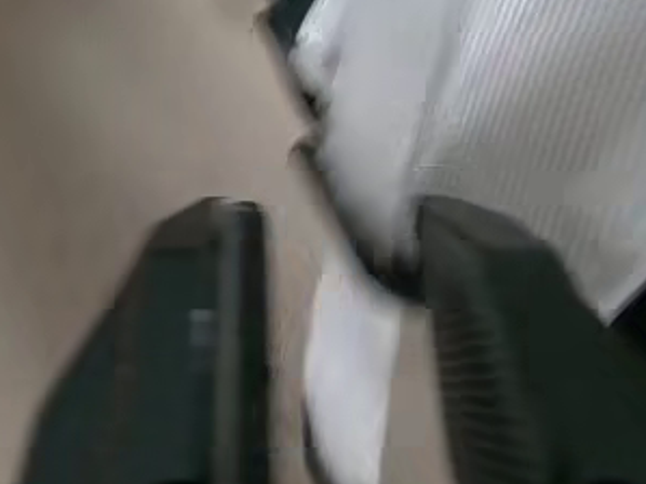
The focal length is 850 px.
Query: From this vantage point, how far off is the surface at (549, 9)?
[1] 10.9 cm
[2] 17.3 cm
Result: [1]
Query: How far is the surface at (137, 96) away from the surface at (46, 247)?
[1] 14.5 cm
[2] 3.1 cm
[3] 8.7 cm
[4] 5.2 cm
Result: [4]
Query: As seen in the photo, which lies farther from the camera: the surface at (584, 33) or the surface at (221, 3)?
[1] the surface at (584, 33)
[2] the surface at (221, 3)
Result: [2]
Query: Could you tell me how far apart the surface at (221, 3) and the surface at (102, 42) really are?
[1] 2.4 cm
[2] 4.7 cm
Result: [2]
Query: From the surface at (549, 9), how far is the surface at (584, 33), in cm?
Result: 0.5 cm
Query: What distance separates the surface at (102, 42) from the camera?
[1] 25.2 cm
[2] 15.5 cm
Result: [1]
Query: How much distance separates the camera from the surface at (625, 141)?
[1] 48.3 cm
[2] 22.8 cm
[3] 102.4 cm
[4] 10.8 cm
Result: [4]
